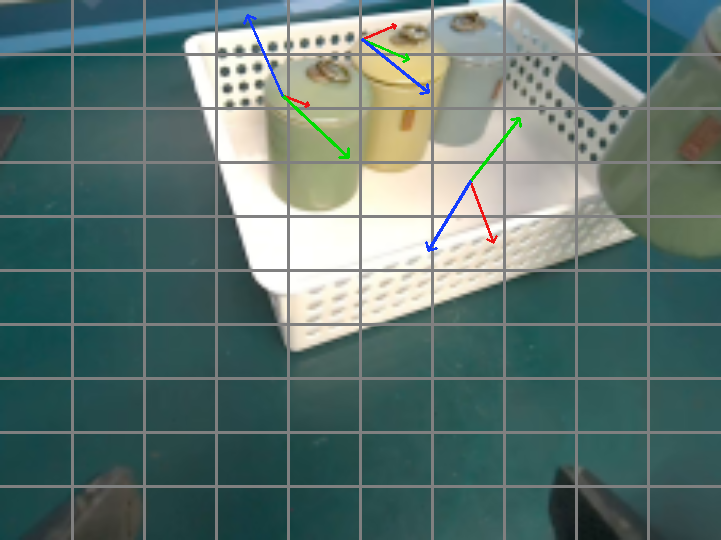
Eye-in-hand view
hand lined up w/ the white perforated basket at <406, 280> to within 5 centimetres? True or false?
false
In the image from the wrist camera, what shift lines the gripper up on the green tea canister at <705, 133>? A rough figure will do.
15 centimetres to the right and 4 centimetres up, roughly.
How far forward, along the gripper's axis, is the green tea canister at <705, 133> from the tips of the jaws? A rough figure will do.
It's 11 centimetres.
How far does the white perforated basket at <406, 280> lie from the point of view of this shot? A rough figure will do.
Looks like 26 centimetres.
